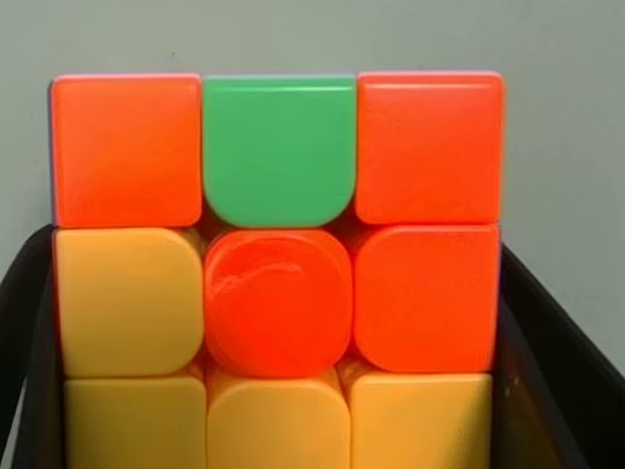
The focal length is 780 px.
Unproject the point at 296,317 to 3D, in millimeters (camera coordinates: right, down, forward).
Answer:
(-2, 11, 106)

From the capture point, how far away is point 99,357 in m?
0.104

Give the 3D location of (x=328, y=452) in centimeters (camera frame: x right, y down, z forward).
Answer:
(0.2, 3.0, 10.8)

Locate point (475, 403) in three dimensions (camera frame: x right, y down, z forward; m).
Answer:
(0.022, 0.023, 0.110)

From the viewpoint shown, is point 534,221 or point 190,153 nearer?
point 190,153

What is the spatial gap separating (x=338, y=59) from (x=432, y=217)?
0.188 feet

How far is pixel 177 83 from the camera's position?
102 mm

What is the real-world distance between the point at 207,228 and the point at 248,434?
0.029m

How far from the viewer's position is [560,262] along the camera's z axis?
0.158 meters

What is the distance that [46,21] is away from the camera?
0.153 meters

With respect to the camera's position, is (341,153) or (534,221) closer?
(341,153)

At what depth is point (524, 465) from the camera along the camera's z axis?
99 millimetres

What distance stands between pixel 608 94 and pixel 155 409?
10.4cm

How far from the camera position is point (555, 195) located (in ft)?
0.515

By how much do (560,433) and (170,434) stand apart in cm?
5.0

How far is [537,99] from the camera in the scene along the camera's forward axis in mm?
155

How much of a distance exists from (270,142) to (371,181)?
0.014 m

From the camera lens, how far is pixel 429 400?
10.9 cm

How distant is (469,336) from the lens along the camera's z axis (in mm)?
110

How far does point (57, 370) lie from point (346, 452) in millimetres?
42
